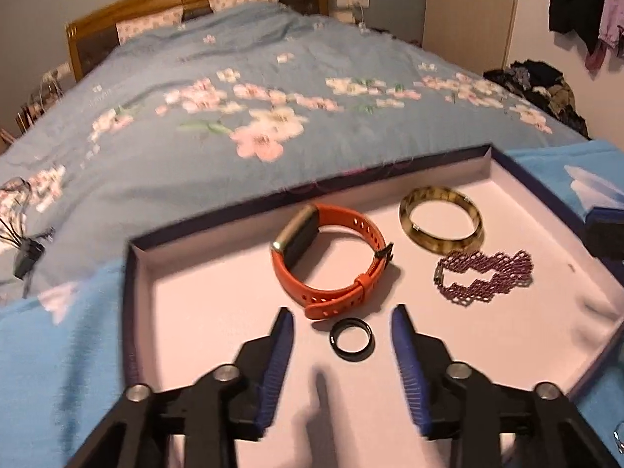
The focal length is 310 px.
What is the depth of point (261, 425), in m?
0.065
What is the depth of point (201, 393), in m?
0.065
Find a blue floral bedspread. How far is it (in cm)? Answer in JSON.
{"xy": [245, 101], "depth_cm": 50.1}
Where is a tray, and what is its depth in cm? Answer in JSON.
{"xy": [342, 466], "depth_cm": 10.6}
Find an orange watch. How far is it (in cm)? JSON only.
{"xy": [323, 304], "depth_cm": 14.6}
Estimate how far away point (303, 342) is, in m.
0.150
